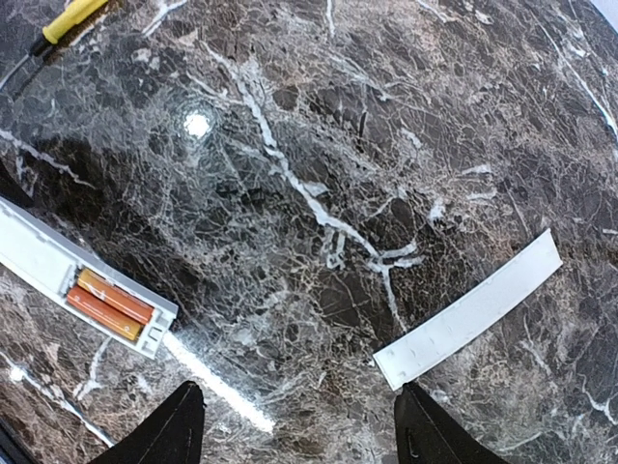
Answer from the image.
the screwdriver at [56, 33] lateral offset from jaws: left by 19.7 cm
the strip at [449, 331] side-to-side offset relative to the gripper: right by 9.2 cm
TCP to the strip at [449, 331] along tool axis: 7.9 cm
in-hand camera vertical offset from the tool axis to the screwdriver at [56, 33]: up by 15.3 cm
fingertip advance needed to reach the screwdriver at [56, 33]: 17.1 cm
